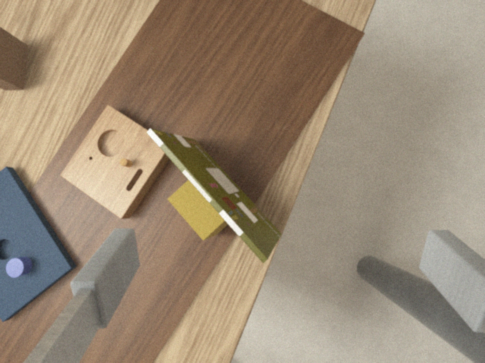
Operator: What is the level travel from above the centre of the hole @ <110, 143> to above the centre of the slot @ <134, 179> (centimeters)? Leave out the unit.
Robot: 5
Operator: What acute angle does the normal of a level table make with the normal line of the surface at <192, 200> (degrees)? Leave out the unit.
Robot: 0
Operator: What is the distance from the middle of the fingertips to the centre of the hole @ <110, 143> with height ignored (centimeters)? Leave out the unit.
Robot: 21
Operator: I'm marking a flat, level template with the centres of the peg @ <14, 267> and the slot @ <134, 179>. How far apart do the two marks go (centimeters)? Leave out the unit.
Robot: 17
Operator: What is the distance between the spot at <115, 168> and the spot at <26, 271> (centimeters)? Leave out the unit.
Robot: 16
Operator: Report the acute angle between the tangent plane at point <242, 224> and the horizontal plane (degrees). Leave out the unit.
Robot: 77
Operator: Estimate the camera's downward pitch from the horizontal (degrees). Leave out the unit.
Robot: 82
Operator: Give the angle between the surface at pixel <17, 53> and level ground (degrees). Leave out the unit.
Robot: 90
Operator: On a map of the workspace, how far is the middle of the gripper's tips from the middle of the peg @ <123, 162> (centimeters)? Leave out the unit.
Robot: 18
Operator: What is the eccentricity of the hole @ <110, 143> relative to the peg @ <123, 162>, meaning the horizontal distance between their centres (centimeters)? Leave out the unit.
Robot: 3
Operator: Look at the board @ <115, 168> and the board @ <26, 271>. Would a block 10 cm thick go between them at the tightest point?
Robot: Nope.
